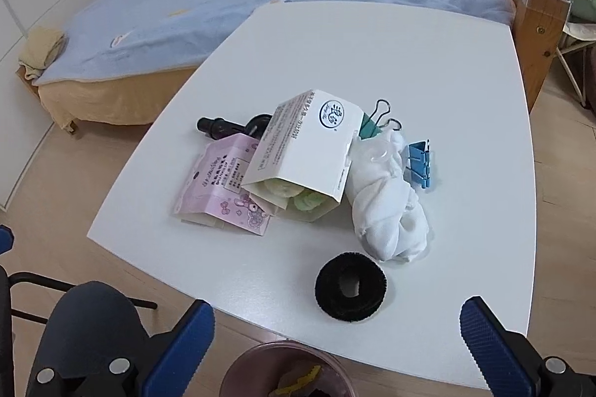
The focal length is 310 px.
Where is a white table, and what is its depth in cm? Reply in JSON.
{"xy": [459, 61], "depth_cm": 24.8}
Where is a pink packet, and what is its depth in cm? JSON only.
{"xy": [224, 185], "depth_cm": 18.4}
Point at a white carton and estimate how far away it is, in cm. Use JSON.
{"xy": [306, 150], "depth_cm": 15.4}
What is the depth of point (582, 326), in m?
0.52
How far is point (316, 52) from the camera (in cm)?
27.5
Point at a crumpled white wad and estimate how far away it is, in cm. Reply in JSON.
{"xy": [390, 199], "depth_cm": 14.9}
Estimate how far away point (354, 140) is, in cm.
16.7
